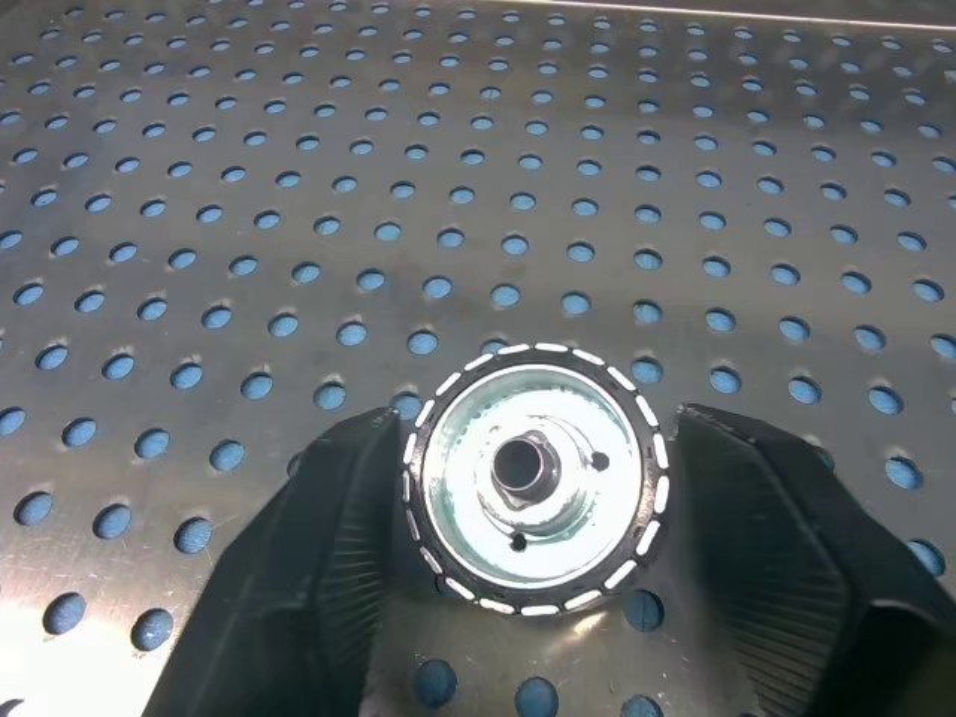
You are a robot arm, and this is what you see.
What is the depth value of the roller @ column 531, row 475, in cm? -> 9.1cm
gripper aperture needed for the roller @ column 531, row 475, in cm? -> 4.2cm
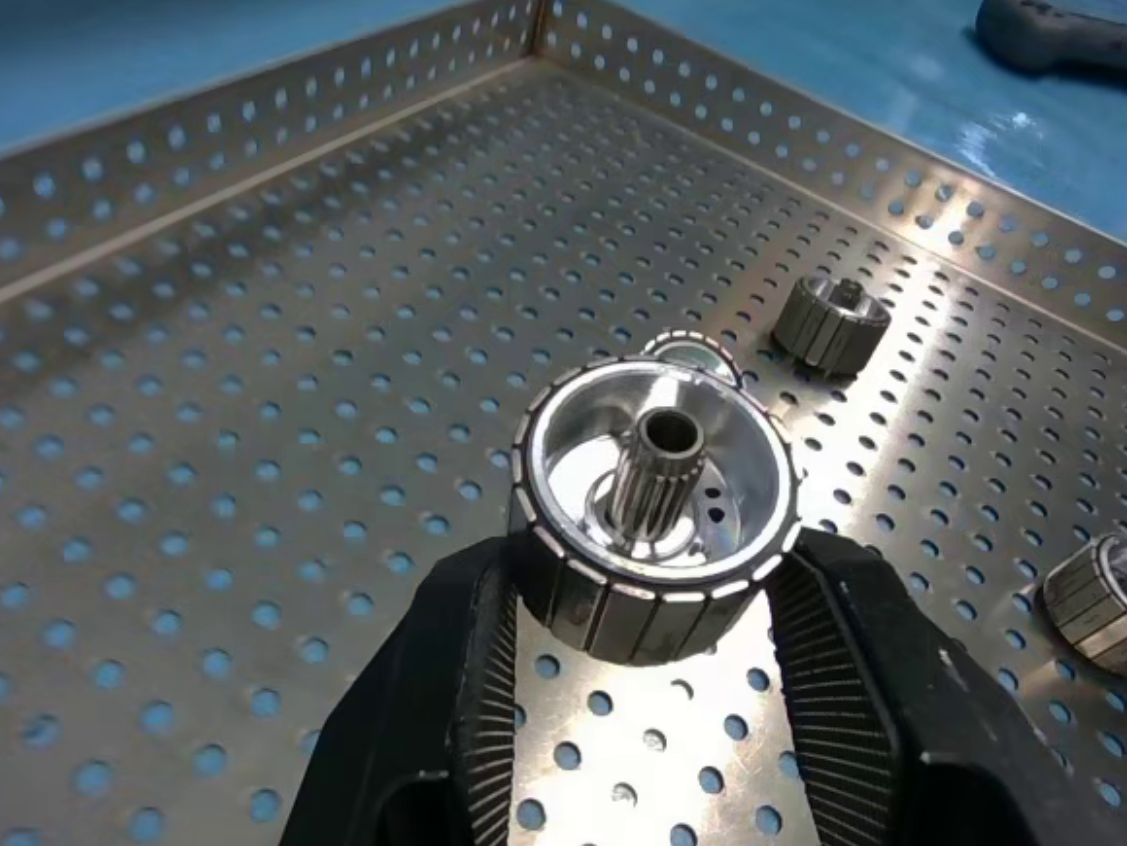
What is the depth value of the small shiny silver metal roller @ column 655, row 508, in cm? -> 9.2cm
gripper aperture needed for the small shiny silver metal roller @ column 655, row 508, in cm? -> 3.8cm
